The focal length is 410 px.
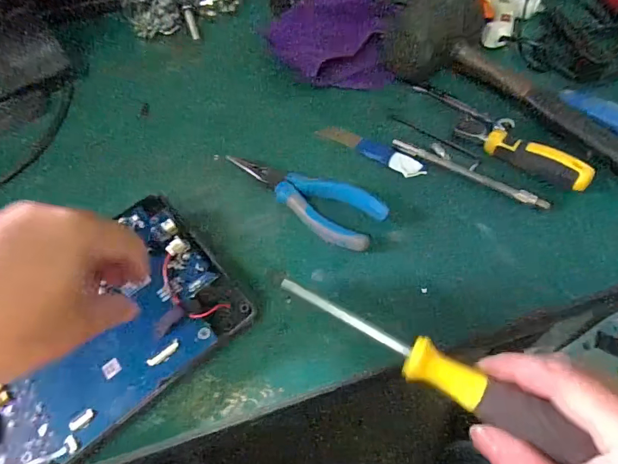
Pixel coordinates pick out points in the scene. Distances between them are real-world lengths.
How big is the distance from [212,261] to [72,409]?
0.13m

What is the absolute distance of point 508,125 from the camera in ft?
1.20

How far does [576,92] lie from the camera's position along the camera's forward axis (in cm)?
38.4

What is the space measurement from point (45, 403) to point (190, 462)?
31.0 centimetres

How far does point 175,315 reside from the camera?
28.3 cm

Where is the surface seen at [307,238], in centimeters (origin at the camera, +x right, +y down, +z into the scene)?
(-0.1, 0.6, 33.9)

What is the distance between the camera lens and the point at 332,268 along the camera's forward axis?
0.32 m

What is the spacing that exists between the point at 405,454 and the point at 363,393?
0.08m

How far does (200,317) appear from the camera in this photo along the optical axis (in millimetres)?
284

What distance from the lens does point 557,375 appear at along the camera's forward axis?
0.20 m

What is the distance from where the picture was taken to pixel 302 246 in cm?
33.5

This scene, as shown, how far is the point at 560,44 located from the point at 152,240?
0.47 meters

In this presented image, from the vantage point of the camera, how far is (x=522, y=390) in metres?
0.21

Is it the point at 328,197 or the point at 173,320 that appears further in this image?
the point at 328,197

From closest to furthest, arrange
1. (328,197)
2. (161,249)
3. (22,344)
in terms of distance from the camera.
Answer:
(22,344)
(161,249)
(328,197)

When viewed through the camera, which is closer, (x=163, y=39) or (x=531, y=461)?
(x=531, y=461)

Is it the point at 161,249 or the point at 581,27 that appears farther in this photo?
the point at 581,27

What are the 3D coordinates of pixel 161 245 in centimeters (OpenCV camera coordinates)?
(-10.9, 1.0, 30.4)

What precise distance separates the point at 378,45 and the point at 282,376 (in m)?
0.34

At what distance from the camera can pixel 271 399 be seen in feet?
0.90

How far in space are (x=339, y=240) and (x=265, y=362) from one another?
10.7cm

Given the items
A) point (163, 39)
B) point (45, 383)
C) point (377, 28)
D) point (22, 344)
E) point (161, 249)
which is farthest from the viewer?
point (163, 39)

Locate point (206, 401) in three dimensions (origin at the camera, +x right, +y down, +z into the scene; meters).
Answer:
(-0.069, 0.114, 0.275)
